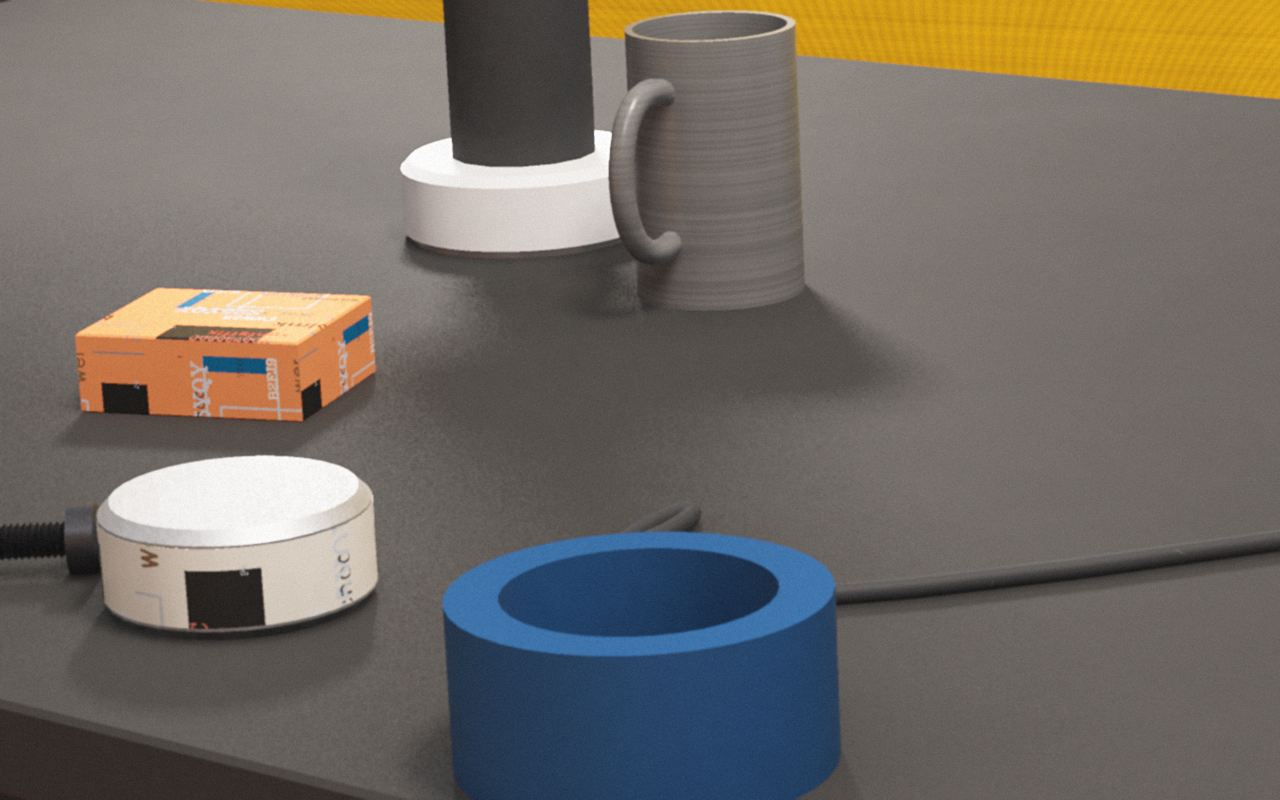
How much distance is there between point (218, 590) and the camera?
1.185 m

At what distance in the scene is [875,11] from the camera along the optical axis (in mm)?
4586

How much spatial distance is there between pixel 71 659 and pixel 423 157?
547 mm

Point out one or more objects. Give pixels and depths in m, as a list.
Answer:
- box (226, 354): 1.427 m

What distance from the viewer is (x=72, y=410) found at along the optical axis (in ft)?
4.779

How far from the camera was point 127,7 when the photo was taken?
2.318 metres

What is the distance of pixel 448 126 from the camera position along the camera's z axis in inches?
76.13

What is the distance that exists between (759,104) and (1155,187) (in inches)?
10.33

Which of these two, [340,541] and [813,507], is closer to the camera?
[340,541]

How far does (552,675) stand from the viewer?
40.27 inches

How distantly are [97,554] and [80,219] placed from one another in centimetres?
53.8

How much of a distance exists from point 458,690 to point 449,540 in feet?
0.753

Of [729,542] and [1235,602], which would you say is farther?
[1235,602]

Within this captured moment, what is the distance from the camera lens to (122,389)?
1445 mm

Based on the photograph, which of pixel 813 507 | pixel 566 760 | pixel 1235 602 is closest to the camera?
pixel 566 760

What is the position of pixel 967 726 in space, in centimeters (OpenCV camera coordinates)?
(9.0, 9.0, 109.2)

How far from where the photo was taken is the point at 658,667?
3.338 feet

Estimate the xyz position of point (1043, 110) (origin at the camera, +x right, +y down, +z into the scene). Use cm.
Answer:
(19.4, -13.9, 190.3)
